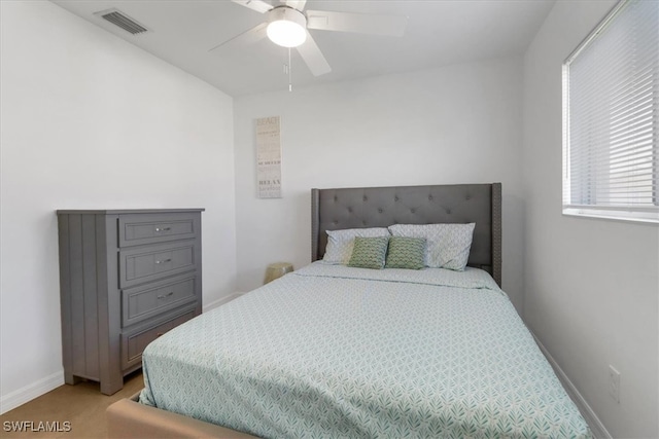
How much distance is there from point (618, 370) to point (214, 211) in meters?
3.40

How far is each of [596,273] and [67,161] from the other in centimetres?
326

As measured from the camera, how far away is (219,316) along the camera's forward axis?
147 cm

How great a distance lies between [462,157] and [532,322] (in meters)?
1.53

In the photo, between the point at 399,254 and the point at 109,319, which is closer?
the point at 109,319

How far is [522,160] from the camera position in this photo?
105 inches

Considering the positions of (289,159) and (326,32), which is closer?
(326,32)

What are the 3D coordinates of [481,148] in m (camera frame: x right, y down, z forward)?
(1.41, -0.66, 2.79)

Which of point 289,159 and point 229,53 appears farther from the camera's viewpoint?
point 289,159

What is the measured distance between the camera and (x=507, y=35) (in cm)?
235

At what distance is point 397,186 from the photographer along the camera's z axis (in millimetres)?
2953

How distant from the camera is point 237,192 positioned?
12.2ft

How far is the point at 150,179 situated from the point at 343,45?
6.64 feet

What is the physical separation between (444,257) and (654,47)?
164cm

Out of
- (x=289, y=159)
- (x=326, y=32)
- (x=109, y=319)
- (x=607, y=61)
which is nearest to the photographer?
(x=607, y=61)

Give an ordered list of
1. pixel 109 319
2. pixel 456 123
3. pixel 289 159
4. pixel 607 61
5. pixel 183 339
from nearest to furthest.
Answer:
1. pixel 183 339
2. pixel 607 61
3. pixel 109 319
4. pixel 456 123
5. pixel 289 159

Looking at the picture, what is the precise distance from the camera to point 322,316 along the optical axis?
145cm

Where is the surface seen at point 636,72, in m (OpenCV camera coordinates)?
(1.30, -0.62, 1.28)

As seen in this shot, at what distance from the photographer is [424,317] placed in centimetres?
142

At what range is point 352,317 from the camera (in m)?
1.44

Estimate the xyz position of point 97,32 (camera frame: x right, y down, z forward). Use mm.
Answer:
(-1724, -1392, 2240)

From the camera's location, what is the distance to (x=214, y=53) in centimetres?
263

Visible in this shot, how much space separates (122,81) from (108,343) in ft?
6.48
